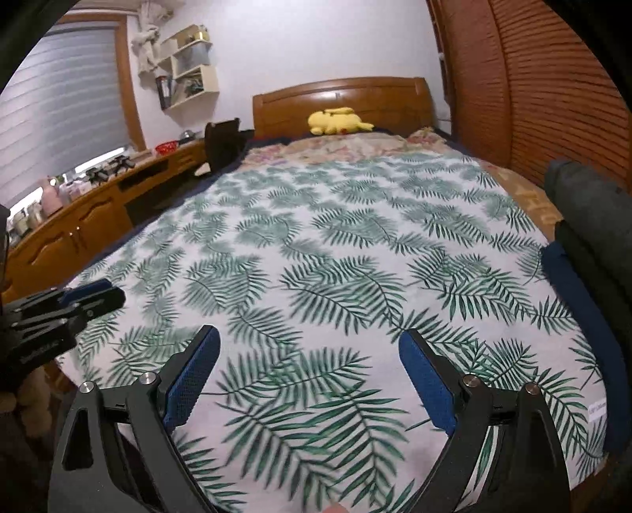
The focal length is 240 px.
Let me know whether the spot at column 480, row 319 is farther from the camera than 44cm. (yes/no) no
how far is it the spot at column 305, row 282 to the spot at column 150, row 209
Roughly is fine. 151cm
For this image, determine the depth of the spot at column 150, row 209. Roughly is fine. 136cm
